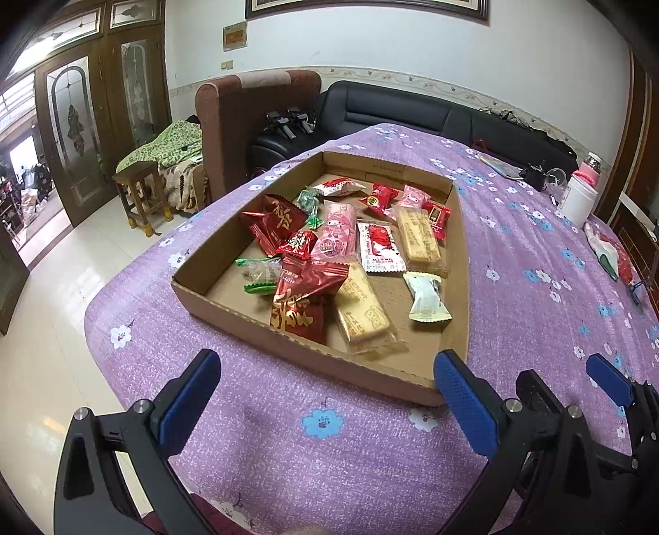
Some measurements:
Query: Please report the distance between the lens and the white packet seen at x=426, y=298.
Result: 183 mm
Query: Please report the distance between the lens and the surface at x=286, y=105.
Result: 1293 mm
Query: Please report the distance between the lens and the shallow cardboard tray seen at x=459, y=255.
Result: 213 mm
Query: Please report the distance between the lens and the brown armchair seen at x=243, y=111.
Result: 1075 mm
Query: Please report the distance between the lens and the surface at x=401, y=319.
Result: 191 mm
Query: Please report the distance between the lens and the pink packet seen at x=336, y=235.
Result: 231 mm
